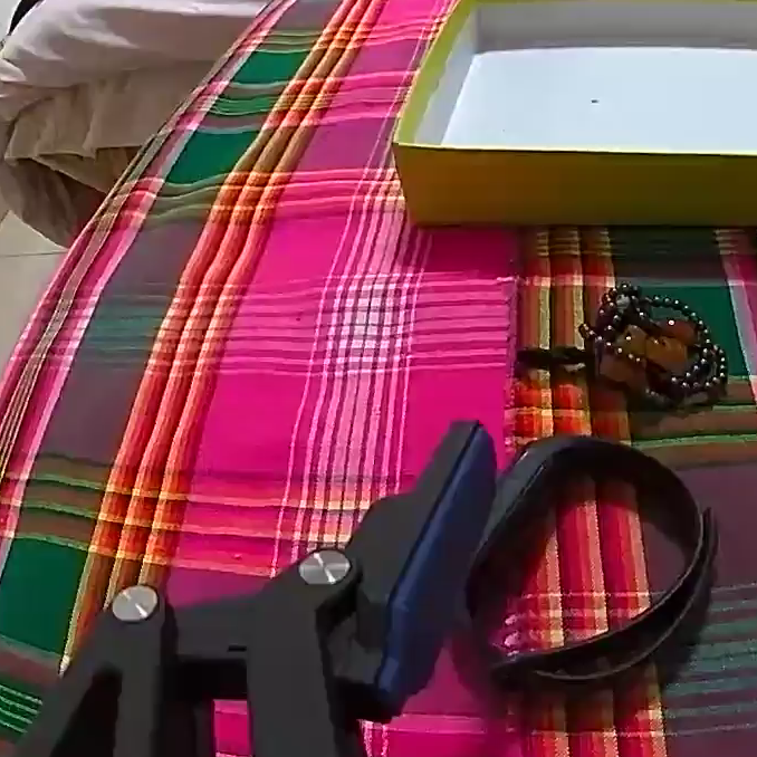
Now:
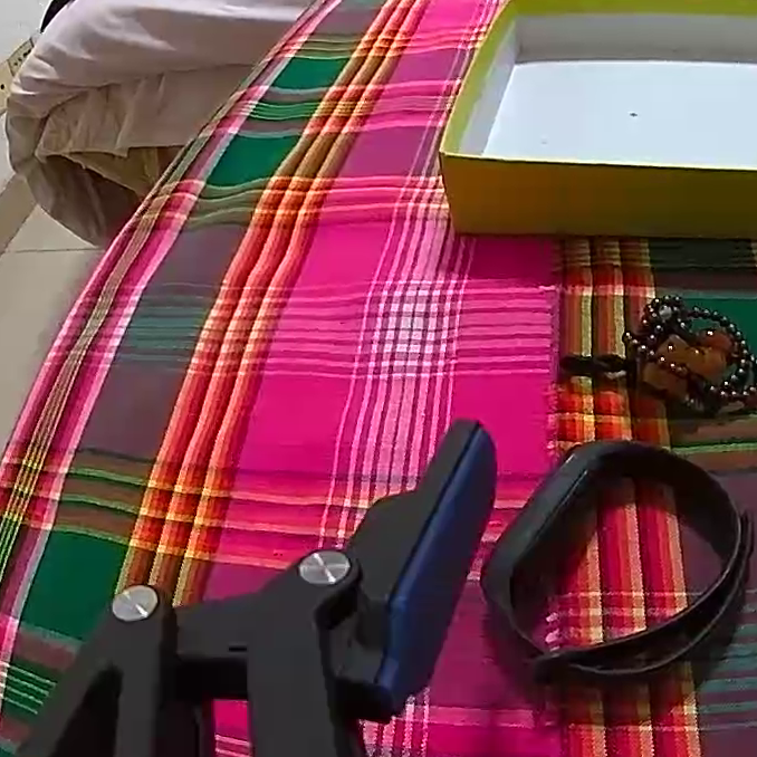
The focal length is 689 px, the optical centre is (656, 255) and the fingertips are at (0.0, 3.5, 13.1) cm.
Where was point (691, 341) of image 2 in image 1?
[651, 331]
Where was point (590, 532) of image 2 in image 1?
[548, 531]
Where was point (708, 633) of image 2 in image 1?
[671, 635]
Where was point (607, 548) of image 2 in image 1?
[567, 548]
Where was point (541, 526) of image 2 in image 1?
[498, 525]
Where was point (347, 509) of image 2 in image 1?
[303, 510]
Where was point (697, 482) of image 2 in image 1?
[658, 478]
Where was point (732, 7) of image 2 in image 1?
out of view
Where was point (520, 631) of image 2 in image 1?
[479, 635]
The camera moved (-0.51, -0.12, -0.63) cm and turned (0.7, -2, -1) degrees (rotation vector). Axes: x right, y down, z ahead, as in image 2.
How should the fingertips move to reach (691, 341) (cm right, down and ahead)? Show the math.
Same point in image 1: (651, 331)
Lens distortion: small
Corrected for the turn = (651, 331) rotated by (-0.7, 2, 1) degrees = (674, 340)
Parallax in x = 674 − 691 = -17 px
Pixels from centre = 674 − 656 = 18 px
Depth = (focal length × move right − pixels from centre × move ahead) ÷ parallax = (689 × (-0.51) − 18 × (-0.63)) ÷ (-17) = (-351.39 − (-11.34)) ÷ (-17) = -340.05 ÷ (-17) = 20.0 cm
Right of the camera = (x − centre x) × depth ÷ focal length = (691 − 656) × 20.0 ÷ 689 = 1.0 cm
Down from the camera = (y − centre y) × depth ÷ focal length = (341 − 255) × 20.0 ÷ 689 = 2.5 cm
From the fingertips = (right, down, depth) − fingertips = (1.0, 2.5, 20.0) − (0.0, 3.5, 13.1) = (1.0, -1.0, 6.9) cm
If I closed now, would that point be between the fingertips? no
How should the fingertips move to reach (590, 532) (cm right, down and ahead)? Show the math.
Same point in image 1: (548, 531)
Lens distortion: too large to triangulate
Depth ≈ 16.5 cm
Right of the camera ≈ -1.7 cm
Down from the camera ≈ 7.1 cm
From the fingertips = (right, down, depth) − fingertips = (-1.7, 7.1, 16.5) − (0.0, 3.5, 13.1) = (-1.7, 3.6, 3.4) cm
If I closed now, would that point be between the fingertips? no
